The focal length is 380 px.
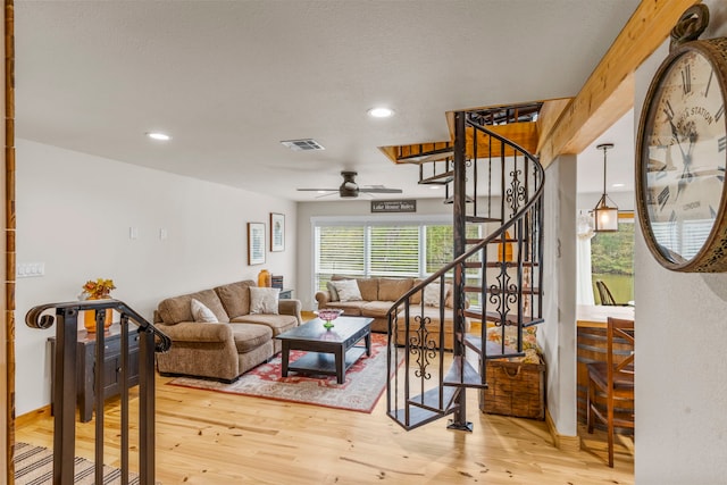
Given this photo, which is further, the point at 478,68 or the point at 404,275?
the point at 404,275

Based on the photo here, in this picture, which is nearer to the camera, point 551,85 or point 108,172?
point 551,85

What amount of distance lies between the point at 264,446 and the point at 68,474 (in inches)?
63.9

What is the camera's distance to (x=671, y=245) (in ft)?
3.62

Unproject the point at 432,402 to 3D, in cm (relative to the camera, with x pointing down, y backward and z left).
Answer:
(111, -260, -47)

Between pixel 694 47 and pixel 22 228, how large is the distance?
13.8 feet

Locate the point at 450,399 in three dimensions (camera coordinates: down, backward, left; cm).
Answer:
(109, -262, -60)

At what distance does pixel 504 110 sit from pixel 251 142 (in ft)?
8.28

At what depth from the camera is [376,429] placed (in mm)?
3072

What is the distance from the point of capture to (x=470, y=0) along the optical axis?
1.34 m

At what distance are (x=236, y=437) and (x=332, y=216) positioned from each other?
5206 millimetres

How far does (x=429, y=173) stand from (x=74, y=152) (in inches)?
147

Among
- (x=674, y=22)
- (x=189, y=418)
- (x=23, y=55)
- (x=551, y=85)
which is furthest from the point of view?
(x=189, y=418)

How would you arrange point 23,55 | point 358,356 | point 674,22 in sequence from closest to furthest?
point 674,22 → point 23,55 → point 358,356

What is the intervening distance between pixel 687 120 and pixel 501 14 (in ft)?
2.47

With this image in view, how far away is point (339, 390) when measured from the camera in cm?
385

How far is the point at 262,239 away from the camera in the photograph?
6.58m

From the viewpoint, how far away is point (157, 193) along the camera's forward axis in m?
4.47

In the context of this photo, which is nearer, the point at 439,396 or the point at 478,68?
the point at 478,68

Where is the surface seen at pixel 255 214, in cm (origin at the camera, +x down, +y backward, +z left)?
(-48, -639, 184)

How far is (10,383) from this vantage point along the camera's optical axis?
121 cm

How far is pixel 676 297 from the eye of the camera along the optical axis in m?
1.23

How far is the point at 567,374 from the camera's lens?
2730mm
